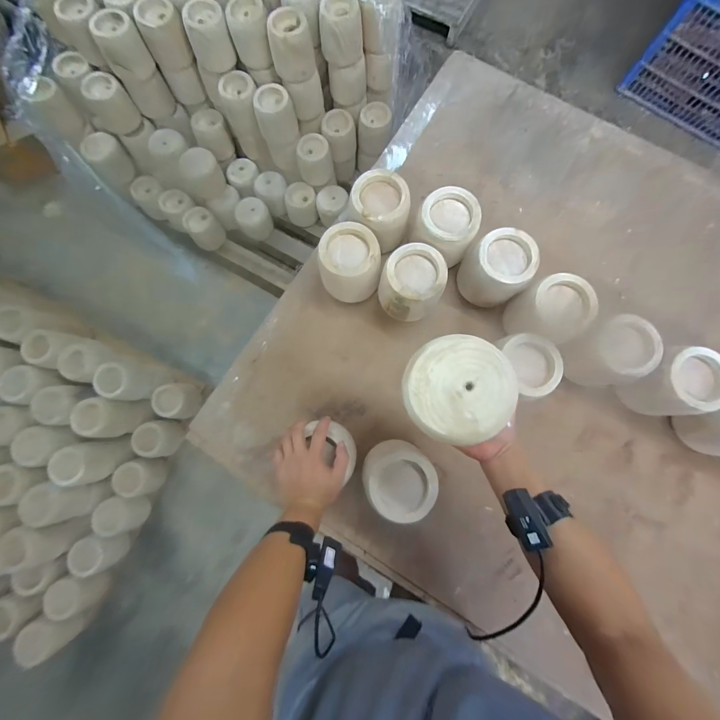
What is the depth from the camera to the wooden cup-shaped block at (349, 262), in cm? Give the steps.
Opposite edges: (349, 221), (349, 303)
True size across the view ~ 18.0 cm
Size in the image = 303 - 221 = 82 px
Focal length ~ 300 px
Distance = focal length * true size / size in the image = 300 * 18.0 / 82 = 65.9 cm
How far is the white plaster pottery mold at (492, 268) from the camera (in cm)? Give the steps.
Opposite edges: (458, 267), (538, 267)
True size across the view ~ 17.7 cm
Size in the image = 538 - 458 = 80 px
Distance = focal length * true size / size in the image = 300 * 17.7 / 80 = 66.4 cm
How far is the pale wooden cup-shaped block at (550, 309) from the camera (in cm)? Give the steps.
Opposite edges: (504, 309), (598, 309)
True size across the view ~ 20.3 cm
Size in the image = 598 - 504 = 94 px
Distance = focal length * true size / size in the image = 300 * 20.3 / 94 = 64.8 cm
